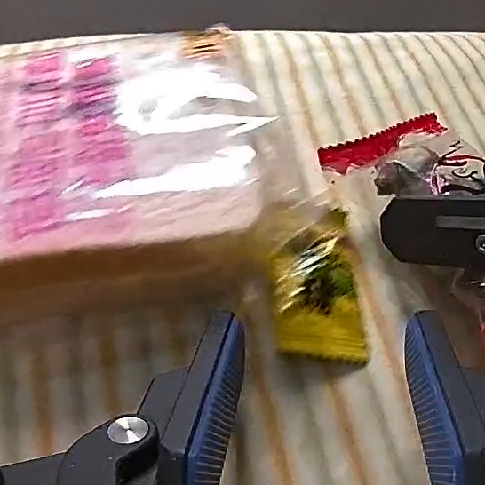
Prompt: To line the small yellow candy packet at (319, 297) up horizontally with the red-ended packet at (408, 164) in the image, which way should it slide, left or right?
Response: Right.

Prompt: Which direction would be a mistaken instruction for sliding from the small yellow candy packet at (319, 297) over to the red-ended packet at (408, 164) in this image, left or right?
Response: Left.

